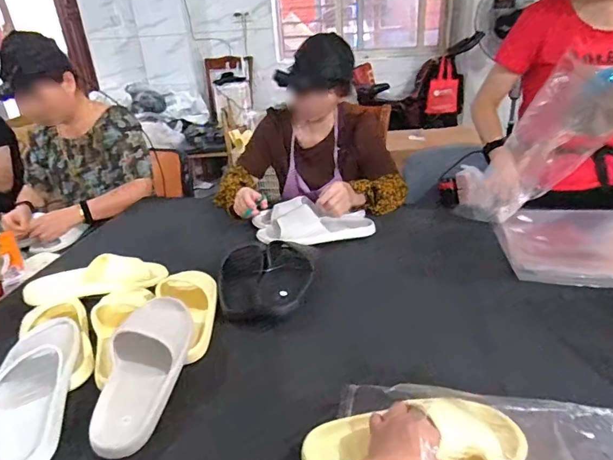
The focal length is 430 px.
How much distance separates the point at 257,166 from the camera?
140.0 cm

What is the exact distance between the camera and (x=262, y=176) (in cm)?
140.2

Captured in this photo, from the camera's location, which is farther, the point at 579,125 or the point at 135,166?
the point at 135,166

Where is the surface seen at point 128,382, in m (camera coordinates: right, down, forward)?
(-0.251, 0.214, 0.600)

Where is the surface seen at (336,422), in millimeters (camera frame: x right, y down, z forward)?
(38, 244, 539)

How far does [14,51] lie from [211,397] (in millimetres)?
1186

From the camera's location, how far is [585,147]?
0.96 m

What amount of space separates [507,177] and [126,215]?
1.00 m

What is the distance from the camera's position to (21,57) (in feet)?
4.03

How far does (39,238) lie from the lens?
1.25m

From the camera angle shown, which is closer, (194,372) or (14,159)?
(194,372)

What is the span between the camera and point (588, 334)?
2.126 ft

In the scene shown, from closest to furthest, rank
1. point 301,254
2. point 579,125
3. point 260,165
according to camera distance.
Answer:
point 301,254
point 579,125
point 260,165

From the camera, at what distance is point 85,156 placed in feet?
4.66

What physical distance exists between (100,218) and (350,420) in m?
1.10

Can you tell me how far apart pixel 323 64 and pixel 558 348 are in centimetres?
88.4

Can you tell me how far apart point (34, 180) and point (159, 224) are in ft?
2.26

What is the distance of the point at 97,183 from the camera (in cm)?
141.6

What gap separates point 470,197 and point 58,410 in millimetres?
1454

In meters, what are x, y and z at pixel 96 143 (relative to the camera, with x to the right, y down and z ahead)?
(-0.694, -0.288, 1.409)

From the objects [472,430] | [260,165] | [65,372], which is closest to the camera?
[472,430]

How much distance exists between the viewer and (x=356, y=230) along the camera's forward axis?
1.00 m

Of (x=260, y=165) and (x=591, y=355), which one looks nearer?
(x=591, y=355)
